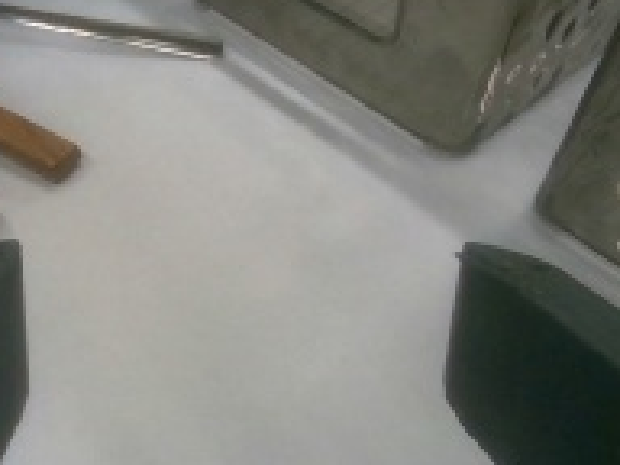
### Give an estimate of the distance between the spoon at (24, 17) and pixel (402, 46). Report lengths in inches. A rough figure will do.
7 inches

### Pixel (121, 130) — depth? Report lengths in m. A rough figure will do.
0.26 meters

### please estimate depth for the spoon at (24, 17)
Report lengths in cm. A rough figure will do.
30 centimeters

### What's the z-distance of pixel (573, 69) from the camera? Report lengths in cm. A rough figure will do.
29 centimeters

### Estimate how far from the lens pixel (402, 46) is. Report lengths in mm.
249 millimeters

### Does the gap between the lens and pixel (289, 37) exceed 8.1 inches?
yes

